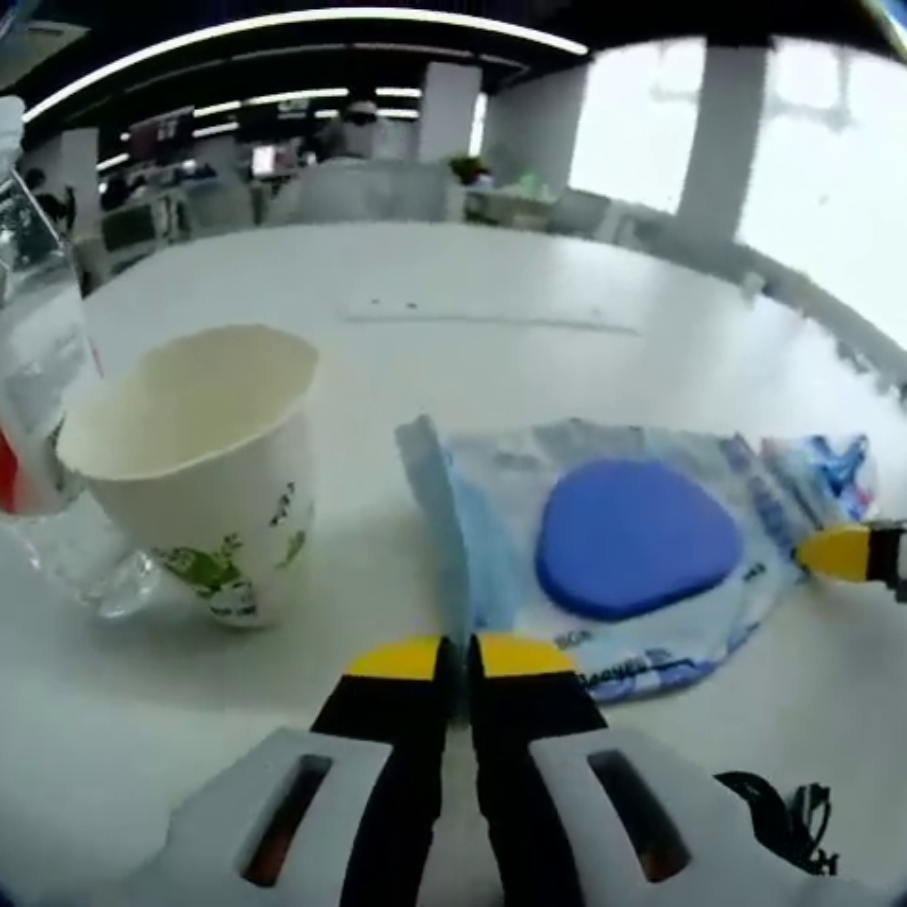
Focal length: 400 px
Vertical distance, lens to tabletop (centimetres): 13
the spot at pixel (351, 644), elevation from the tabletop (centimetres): 0
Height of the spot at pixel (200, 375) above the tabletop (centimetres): 7
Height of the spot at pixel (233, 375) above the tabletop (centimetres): 7
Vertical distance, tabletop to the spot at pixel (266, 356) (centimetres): 8
